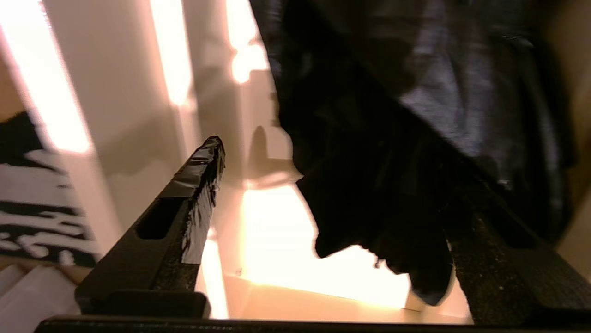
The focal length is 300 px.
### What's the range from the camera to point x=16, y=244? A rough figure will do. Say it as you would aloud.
Ninety centimetres.

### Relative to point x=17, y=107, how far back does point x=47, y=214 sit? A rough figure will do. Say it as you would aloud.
Sixteen centimetres.

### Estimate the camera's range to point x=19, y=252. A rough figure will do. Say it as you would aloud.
Ninety-two centimetres.

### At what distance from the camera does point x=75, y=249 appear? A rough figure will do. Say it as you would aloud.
Eighty-six centimetres.

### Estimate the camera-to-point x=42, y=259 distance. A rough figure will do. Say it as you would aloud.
Ninety-two centimetres.

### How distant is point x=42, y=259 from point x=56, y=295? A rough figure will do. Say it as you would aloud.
Thirteen centimetres.

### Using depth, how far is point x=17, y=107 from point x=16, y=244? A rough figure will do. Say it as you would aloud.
Fifty-one centimetres.

